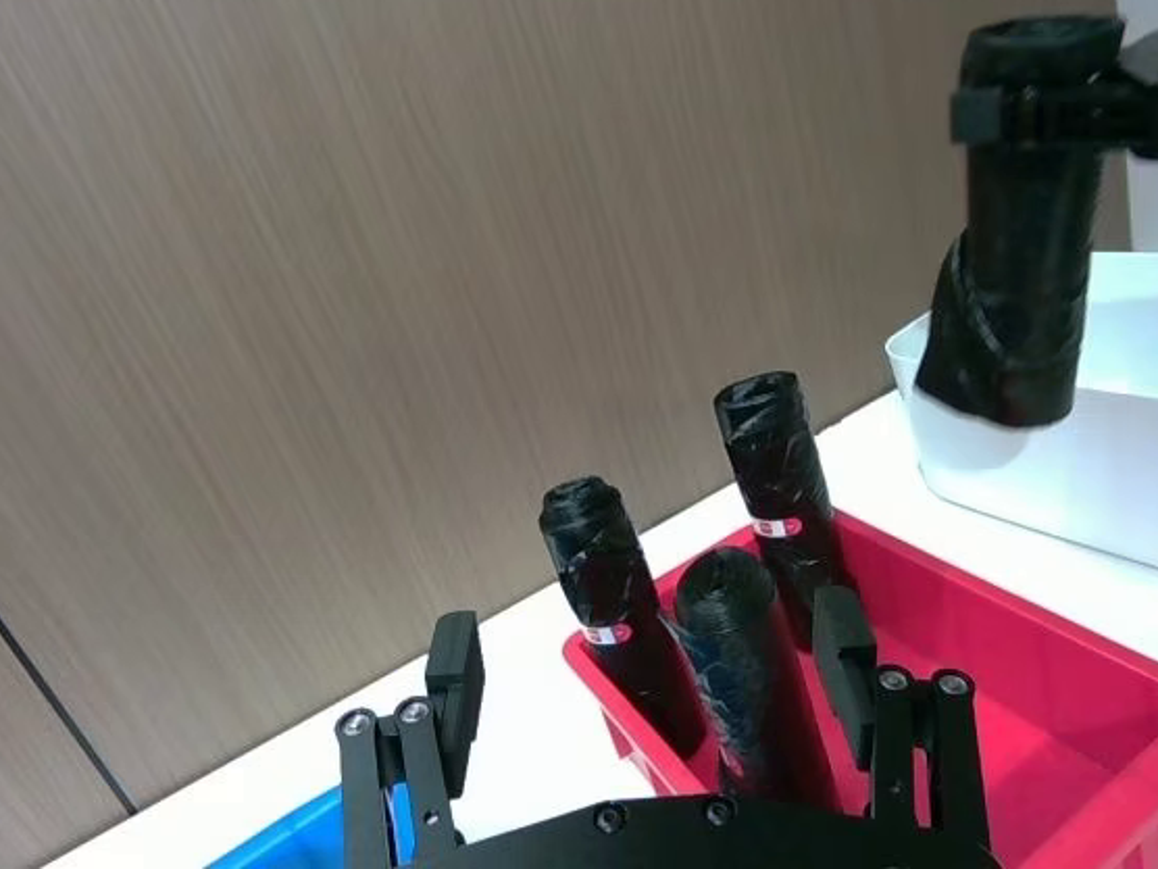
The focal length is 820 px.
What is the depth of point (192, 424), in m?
0.492
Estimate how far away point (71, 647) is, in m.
0.483
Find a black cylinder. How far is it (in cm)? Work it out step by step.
Location: (736, 684)
Edges: (702, 699), (800, 668)
Size in the image = √((800 − 702)² + (699 − 668)²) = 103 px
Actual size ≈ 3.8 cm
Distance from the camera = focal length × actual size ÷ size in the image = 820 × 3.8 ÷ 103 = 30.3 cm
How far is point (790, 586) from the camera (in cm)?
45.1
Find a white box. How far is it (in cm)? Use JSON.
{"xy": [1069, 463], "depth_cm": 46.4}
